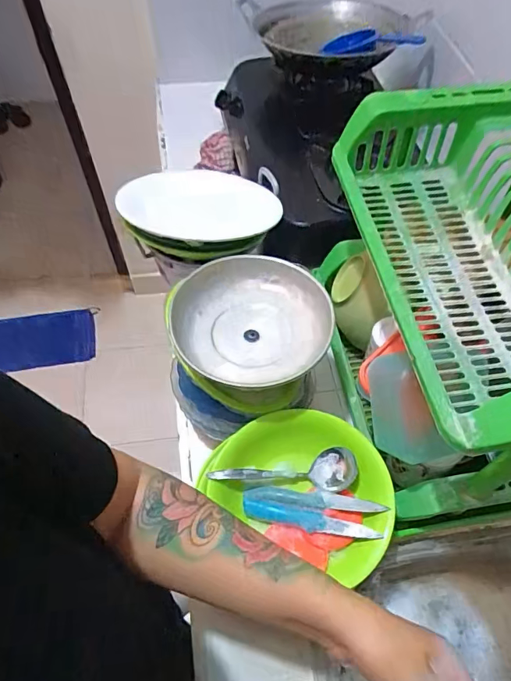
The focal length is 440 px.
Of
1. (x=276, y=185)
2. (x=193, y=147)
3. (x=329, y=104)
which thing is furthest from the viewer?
(x=193, y=147)

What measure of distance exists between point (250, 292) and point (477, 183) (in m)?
0.339

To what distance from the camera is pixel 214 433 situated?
23.19 inches

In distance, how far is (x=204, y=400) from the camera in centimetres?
60.8

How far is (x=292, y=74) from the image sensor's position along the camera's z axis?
3.417 feet

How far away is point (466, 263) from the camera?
56.7 centimetres

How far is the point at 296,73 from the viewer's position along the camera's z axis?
1.035 meters

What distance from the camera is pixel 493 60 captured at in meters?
1.299

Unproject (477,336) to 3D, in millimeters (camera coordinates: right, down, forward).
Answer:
(251, 0, 493)

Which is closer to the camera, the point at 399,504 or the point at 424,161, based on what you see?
the point at 399,504

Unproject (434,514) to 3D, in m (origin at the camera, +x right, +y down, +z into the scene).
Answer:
(0.221, 0.217, 0.509)

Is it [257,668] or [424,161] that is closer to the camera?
[257,668]

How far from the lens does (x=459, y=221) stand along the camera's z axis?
0.607m

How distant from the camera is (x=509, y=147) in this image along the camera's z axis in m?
0.607

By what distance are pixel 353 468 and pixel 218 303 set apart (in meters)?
0.287

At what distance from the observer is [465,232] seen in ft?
1.955

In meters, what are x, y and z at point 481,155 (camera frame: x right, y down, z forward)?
(0.302, -0.239, 0.617)

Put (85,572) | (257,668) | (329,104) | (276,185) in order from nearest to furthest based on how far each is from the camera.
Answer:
(85,572), (257,668), (276,185), (329,104)

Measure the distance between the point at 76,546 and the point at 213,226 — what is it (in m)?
0.683

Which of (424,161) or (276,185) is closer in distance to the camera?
(424,161)

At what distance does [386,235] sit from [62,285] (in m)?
1.760

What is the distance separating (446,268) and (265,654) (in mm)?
533

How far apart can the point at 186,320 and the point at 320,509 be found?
296 millimetres
